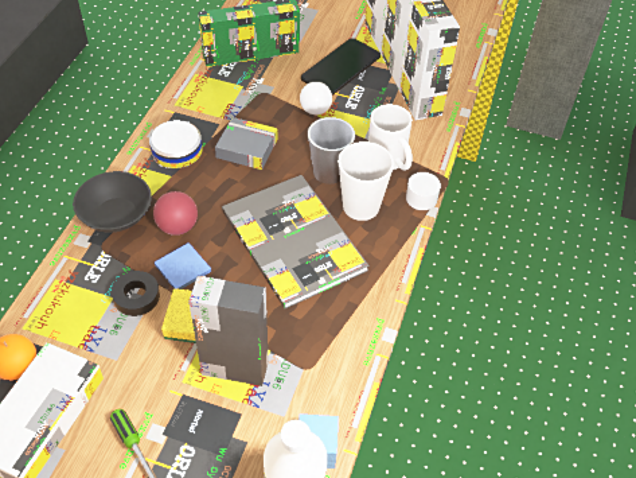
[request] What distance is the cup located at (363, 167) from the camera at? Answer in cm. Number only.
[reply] 127
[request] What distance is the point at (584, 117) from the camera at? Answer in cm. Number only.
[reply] 264
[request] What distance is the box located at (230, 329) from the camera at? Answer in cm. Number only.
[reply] 99
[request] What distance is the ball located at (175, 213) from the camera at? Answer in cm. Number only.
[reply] 120
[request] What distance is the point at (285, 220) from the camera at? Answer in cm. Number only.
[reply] 125
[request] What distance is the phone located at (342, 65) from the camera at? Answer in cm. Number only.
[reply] 150
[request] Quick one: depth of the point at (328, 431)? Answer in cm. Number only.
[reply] 100
